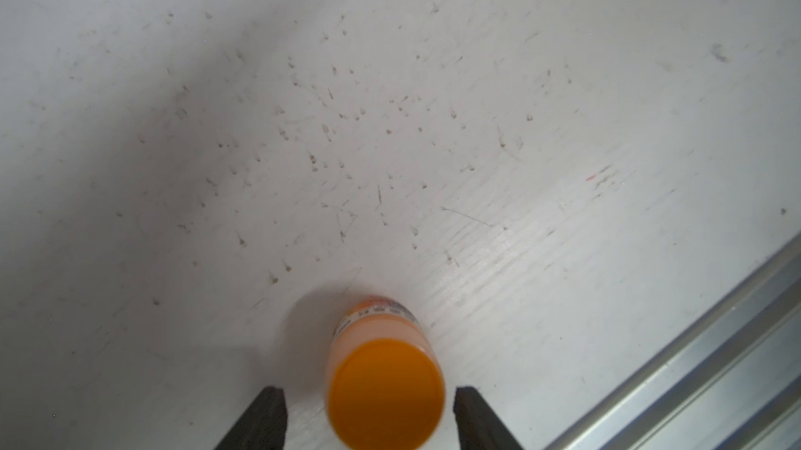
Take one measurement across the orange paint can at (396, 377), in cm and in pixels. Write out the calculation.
Actual span ≈ 3.3 cm
Edge pixels: (325, 376), (443, 378)
Span in pixels = √((443 - 325)² + (378 - 376)²) = 118 px
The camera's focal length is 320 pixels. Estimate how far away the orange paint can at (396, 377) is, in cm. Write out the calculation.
Distance from the camera = focal length · actual span / span in pixels = 320 · 3.3 / 118 = 8.9 cm
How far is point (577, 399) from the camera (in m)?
0.122
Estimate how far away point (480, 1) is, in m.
0.116
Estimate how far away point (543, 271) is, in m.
0.120
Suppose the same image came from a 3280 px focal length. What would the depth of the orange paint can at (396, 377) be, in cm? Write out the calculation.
Distance from the camera = focal length · actual span / span in pixels = 3280 · 3.3 / 118 = 91.7 cm
